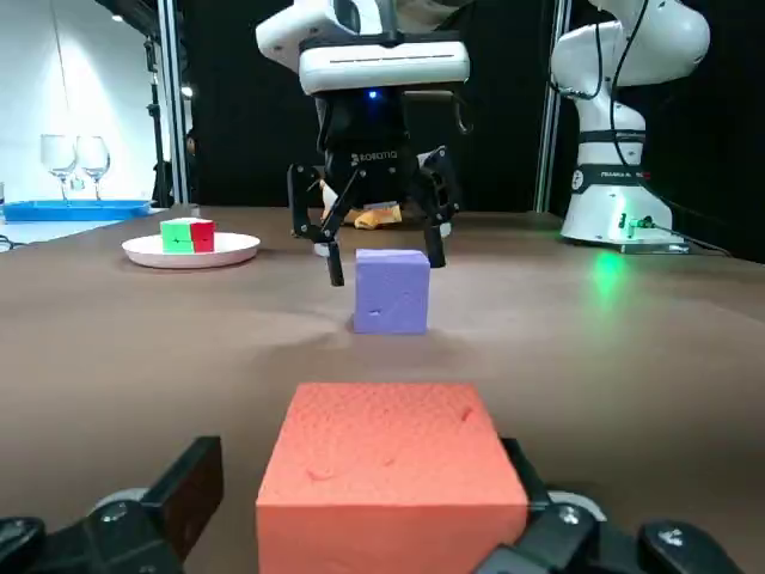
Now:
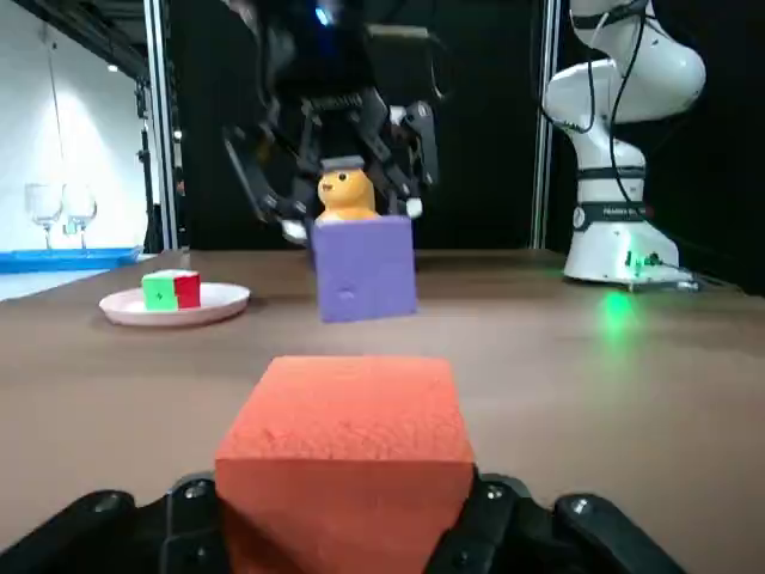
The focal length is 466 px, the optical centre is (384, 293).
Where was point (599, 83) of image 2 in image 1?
[605, 45]
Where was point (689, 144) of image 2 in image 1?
[690, 109]
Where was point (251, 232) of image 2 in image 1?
[256, 188]
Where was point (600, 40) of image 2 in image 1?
[608, 3]
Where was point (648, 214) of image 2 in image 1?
[644, 178]
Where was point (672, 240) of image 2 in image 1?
[666, 205]
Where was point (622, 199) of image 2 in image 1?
[619, 162]
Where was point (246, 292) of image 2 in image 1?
[256, 241]
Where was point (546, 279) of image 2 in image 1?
[545, 239]
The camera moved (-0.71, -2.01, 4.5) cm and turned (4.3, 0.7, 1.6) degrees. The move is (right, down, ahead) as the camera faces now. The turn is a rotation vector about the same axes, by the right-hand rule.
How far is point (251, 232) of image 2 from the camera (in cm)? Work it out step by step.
Match in image 1: (256, 188)
Lens distortion: small
With the camera's turn undone = (256, 188) rotated by (-4.3, -0.7, -1.6) degrees = (249, 228)
Shift in y = 228 − 232 = -4 px, too small to triangulate
Depth by eye ≈ 143.7 cm
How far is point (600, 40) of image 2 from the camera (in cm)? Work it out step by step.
Match in image 1: (608, 3)
Lens distortion: small
With the camera's turn undone = (608, 3) rotated by (-4.3, -0.7, -1.6) degrees = (584, 45)
Shift in x = 584 − 600 = -16 px
Pixels from centre = 584 − 384 = 200 px
Depth = (focal length × move right − pixels from centre × move ahead) ÷ shift = (466 × (-0.71) − 200 × 4.5) ÷ (-16) = (-330.86 − 900) ÷ (-16) = -1230.86 ÷ (-16) = 76.9 cm
